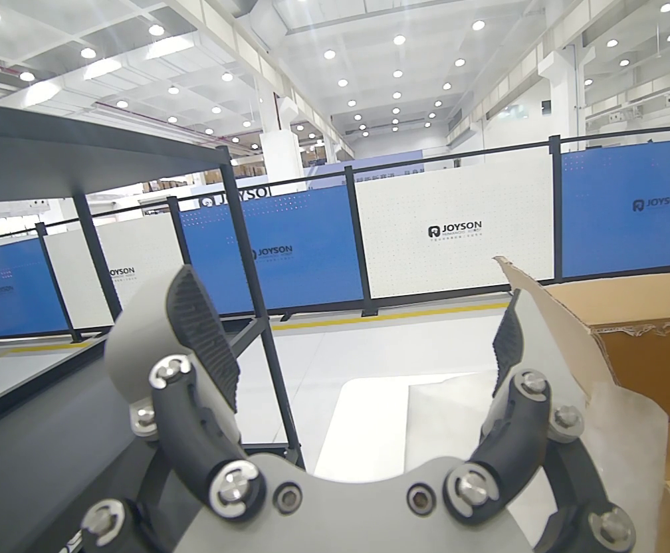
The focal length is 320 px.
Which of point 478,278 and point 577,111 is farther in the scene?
point 577,111

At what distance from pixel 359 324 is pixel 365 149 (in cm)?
457.9

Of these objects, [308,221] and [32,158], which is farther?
[308,221]

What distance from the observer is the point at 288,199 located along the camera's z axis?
8.188 feet

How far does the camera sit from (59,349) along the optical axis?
2.99 m

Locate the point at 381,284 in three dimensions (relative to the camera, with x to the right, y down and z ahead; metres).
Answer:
(0.381, 0.061, 2.552)

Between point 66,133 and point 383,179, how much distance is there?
220.2 cm

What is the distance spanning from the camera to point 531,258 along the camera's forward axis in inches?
90.98

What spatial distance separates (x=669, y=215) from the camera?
6.762ft

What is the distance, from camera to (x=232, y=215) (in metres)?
0.65

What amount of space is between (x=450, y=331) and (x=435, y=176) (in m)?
1.12

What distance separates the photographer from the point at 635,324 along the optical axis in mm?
373

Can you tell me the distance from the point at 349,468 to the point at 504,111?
6719 mm

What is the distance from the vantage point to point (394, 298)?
2.56 m

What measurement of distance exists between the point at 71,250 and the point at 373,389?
3.35 metres

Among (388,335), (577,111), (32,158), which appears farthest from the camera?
(577,111)

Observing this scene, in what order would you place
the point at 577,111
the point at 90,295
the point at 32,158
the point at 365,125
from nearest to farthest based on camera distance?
the point at 32,158
the point at 90,295
the point at 577,111
the point at 365,125

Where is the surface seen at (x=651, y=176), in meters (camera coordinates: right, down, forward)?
(2.274, -0.724, 2.018)

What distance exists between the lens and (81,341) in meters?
3.11

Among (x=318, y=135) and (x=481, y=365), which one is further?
(x=318, y=135)

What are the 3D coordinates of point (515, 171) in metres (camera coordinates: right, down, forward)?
(1.289, -0.757, 2.174)

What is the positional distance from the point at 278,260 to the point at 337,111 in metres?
4.42

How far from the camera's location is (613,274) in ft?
7.37
